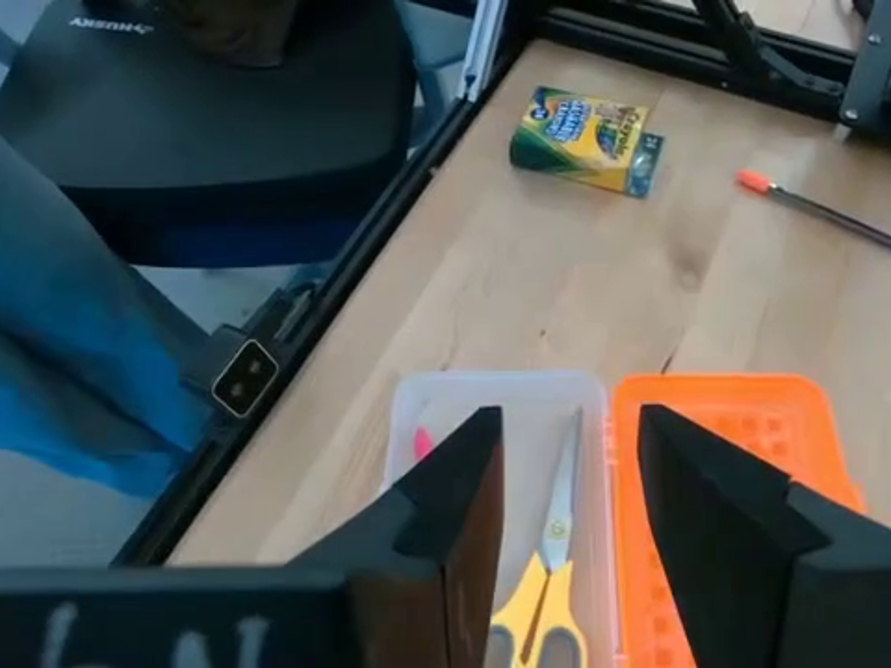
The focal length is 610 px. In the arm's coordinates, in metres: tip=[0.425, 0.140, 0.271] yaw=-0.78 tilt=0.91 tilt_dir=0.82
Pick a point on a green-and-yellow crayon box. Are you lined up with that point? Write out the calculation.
Green-and-yellow crayon box: at (583, 141)
Where the gripper would land if lowered straight down: (552, 620)
Error right in the image ≈ 0.032 m
Error up in the image ≈ 0.341 m
Image right, in the arm's axes = (cos(yaw), sin(yaw)) = (cos(-0.78), sin(-0.78)) = (0.711, -0.703)
Image up, in the arm's axes = (-sin(yaw), cos(yaw)) = (0.703, 0.711)
Move = error right * image right + error up * image up = 0.032 * (0.711, -0.703) + 0.341 * (0.703, 0.711) = (0.262, 0.220) m
Target = tip + move = (0.425, 0.140) + (0.262, 0.220) = (0.687, 0.360) m
Distance to move = sqrt(0.262^2 + 0.220^2) = 0.342 m
Lined up (within 0.02 m)? 0.342 >= 0.02, so no
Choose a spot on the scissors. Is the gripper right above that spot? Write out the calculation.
Scissors: at (533, 628)
Where the gripper would land if lowered straight down: (552, 620)
Error right in the image ≈ -0.011 m
Error up in the image ≈ -0.003 m
Image right, in the arm's axes = (cos(yaw), sin(yaw)) = (cos(-0.78), sin(-0.78)) = (0.711, -0.703)
Image up, in the arm's axes = (-sin(yaw), cos(yaw)) = (0.703, 0.711)
Move = error right * image right + error up * image up = -0.011 * (0.711, -0.703) + (-0.003) * (0.703, 0.711) = (-0.010, 0.006) m
Target = tip + move = (0.425, 0.140) + (-0.010, 0.006) = (0.415, 0.146) m
Distance to move = sqrt((-0.010)^2 + 0.006^2) = 0.012 m
Lined up (within 0.02 m)? 0.012 < 0.02, so yes
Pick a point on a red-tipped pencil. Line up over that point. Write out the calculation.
Red-tipped pencil: at (752, 179)
Where the gripper would land if lowered straight down: (552, 620)
Error right in the image ≈ 0.171 m
Error up in the image ≈ 0.327 m
Image right, in the arm's axes = (cos(yaw), sin(yaw)) = (cos(-0.78), sin(-0.78)) = (0.711, -0.703)
Image up, in the arm's axes = (-sin(yaw), cos(yaw)) = (0.703, 0.711)
Move = error right * image right + error up * image up = 0.171 * (0.711, -0.703) + 0.327 * (0.703, 0.711) = (0.351, 0.112) m
Target = tip + move = (0.425, 0.140) + (0.351, 0.112) = (0.776, 0.252) m
Distance to move = sqrt(0.351^2 + 0.112^2) = 0.368 m
Lined up before moving (within 0.02 m)? 0.368 >= 0.02, so no
